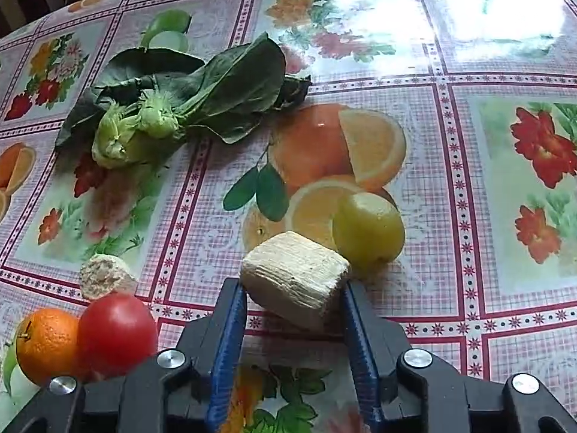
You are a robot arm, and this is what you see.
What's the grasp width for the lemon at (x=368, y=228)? Around 0.025 m
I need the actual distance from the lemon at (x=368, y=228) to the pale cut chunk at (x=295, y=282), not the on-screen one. Around 0.032 m
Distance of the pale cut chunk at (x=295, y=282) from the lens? Around 0.109 m
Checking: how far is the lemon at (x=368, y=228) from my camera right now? Around 0.122 m
